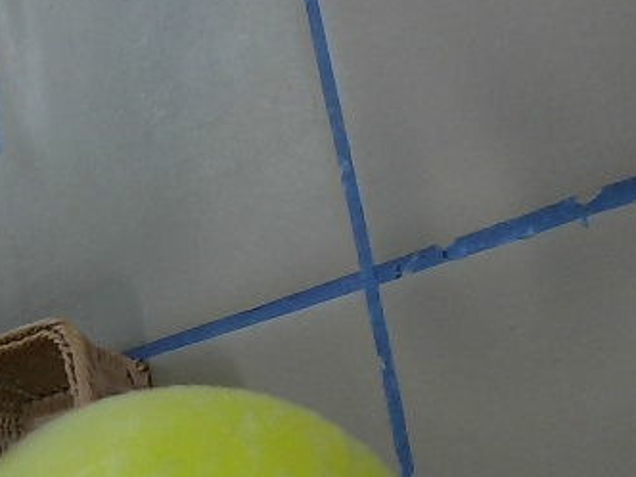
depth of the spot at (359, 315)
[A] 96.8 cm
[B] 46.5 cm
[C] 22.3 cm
B

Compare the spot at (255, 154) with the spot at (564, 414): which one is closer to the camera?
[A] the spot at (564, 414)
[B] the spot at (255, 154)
A

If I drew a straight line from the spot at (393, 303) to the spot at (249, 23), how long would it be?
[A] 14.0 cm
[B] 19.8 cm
B

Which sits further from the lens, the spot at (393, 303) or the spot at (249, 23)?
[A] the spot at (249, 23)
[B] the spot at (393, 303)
A

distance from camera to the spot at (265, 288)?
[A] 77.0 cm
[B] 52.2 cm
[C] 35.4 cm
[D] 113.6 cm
B

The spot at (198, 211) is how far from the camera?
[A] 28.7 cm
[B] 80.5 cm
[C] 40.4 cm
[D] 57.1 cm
D

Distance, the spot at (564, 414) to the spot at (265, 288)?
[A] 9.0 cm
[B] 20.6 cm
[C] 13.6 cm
B

